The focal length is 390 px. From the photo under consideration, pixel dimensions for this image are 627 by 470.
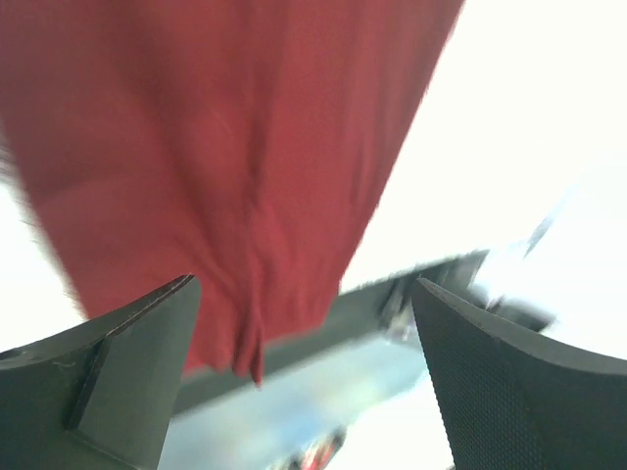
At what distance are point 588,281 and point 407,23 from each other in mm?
620

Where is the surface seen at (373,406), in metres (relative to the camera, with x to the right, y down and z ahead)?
(0.148, 0.367, 0.835)

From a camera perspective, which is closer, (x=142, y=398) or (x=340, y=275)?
(x=142, y=398)

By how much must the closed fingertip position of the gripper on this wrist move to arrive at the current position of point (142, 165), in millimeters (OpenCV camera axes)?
(-75, -52, 30)

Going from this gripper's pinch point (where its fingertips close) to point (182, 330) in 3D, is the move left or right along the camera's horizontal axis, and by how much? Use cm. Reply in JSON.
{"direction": "left", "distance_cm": 4.1}

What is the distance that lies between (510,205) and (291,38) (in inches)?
16.76

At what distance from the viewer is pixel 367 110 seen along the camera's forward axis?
237mm

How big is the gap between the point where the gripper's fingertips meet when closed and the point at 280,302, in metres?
0.172

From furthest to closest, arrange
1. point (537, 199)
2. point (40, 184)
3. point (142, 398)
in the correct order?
point (537, 199) > point (40, 184) > point (142, 398)

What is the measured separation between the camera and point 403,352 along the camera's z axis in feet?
2.198

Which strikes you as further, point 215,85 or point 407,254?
point 407,254

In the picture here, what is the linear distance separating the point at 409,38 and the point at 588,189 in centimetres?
53.6

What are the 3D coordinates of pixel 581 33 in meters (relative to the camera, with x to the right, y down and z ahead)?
(0.235, -0.175, 0.324)

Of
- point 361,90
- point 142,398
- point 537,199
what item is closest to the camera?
point 142,398

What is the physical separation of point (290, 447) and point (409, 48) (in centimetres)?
66.2

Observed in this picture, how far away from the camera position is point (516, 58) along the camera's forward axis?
0.295 m

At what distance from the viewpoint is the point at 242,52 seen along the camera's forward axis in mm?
168

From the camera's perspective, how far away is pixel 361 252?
0.357m

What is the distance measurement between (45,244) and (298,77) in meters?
0.147

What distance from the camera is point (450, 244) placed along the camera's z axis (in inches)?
18.37

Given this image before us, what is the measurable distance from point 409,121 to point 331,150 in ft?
0.222

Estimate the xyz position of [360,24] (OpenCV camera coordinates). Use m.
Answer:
(0.028, -0.108, 0.193)

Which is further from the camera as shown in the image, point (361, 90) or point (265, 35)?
point (361, 90)

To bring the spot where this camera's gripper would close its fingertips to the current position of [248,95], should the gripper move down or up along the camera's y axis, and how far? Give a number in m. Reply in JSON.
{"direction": "up", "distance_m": 0.087}

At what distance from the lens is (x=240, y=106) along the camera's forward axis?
0.611ft

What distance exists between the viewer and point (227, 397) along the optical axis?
1.306 ft

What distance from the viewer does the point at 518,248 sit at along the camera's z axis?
65.9 centimetres
